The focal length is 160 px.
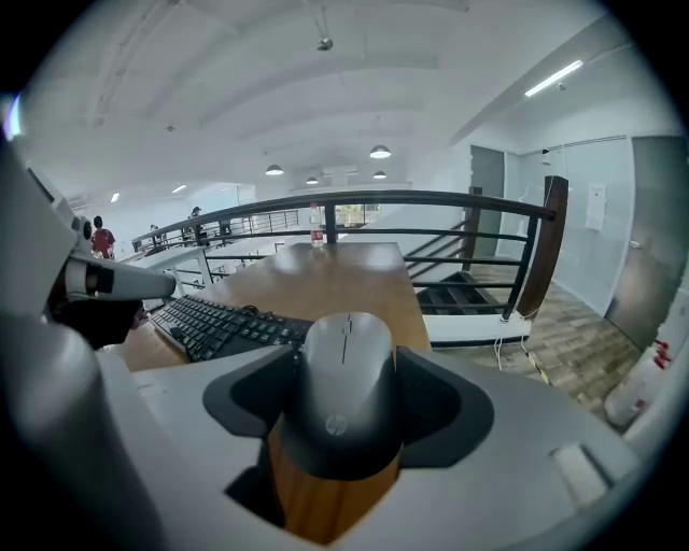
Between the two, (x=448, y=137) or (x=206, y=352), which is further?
(x=448, y=137)

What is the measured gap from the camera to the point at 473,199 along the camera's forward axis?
29.26 inches

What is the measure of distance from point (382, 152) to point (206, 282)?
14.250 feet

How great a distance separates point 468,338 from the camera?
98.5 centimetres

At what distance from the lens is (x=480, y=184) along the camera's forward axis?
261.2 centimetres

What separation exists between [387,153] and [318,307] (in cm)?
449.4

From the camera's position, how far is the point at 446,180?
9.768 feet

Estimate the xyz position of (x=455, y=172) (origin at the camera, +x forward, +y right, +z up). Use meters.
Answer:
(2.585, 2.221, 2.001)

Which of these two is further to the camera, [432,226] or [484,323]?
[432,226]

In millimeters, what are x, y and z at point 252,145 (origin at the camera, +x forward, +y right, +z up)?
(4143, -3054, 4195)

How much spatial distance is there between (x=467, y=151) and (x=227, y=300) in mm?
4252

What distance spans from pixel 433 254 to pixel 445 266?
28.4 cm

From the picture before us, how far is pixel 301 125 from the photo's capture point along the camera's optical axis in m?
3.599

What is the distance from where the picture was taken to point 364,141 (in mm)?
4568

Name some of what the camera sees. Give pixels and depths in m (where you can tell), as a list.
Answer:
- keyboard [221,323]: 0.235 m
- mouse [345,387]

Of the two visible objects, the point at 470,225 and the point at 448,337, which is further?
the point at 470,225

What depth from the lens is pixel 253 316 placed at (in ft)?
0.834

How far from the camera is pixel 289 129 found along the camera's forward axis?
12.188ft
